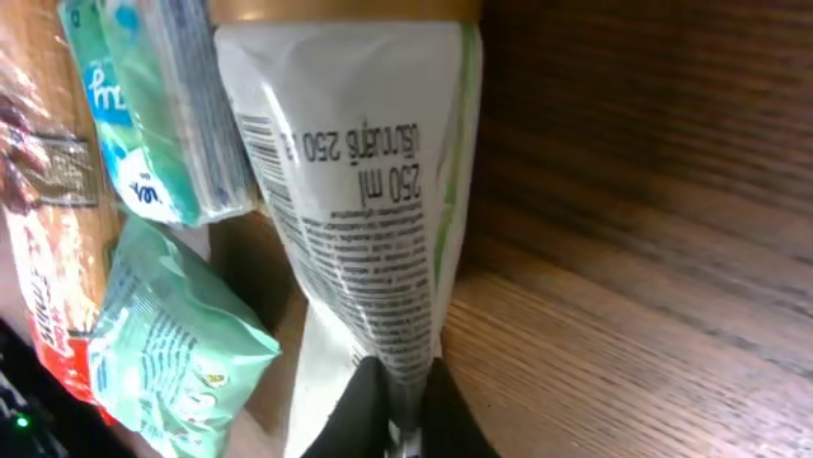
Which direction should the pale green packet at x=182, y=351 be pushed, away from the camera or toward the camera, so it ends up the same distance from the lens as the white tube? Toward the camera
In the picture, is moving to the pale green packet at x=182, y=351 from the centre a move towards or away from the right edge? Away from
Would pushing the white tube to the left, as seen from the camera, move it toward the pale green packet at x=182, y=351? Yes
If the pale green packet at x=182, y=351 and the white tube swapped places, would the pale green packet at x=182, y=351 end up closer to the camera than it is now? Yes
